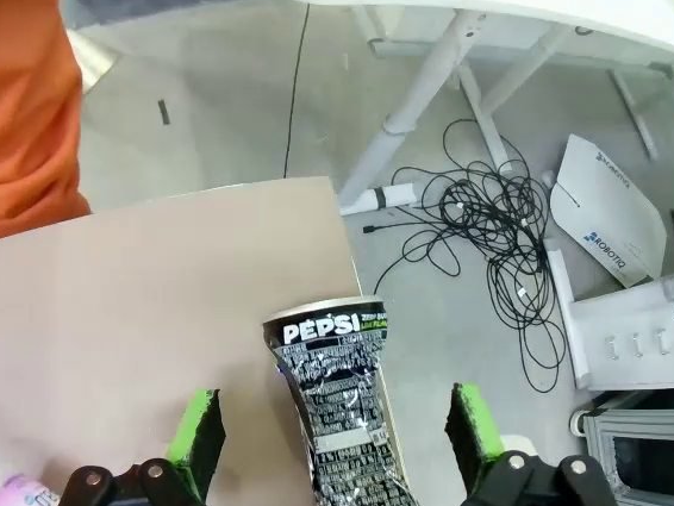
Depth of the point at (176, 291) from the viewer (centimetres)? Tell me briefly. 19.0 centimeters or so.
What's the depth of the crumpled black-and-silver can seen at (331, 456) in this frame (centimetres)? Tell me briefly. 14.9 centimeters from the camera.
The point at (324, 344) closer than the point at (68, 66)? Return a boolean. True
The point at (52, 367) vs the point at (232, 30), which is nearer the lens? Answer in a sentence. It looks like the point at (52, 367) is nearer.
What's the depth to the tan table seen at (128, 313) (centimetres)? Answer in a sentence. That's 18.2 centimeters.
distance from camera to the point at (129, 113) (centimetres)? Answer in a sentence. The point at (129, 113) sits about 108.7 centimeters away.
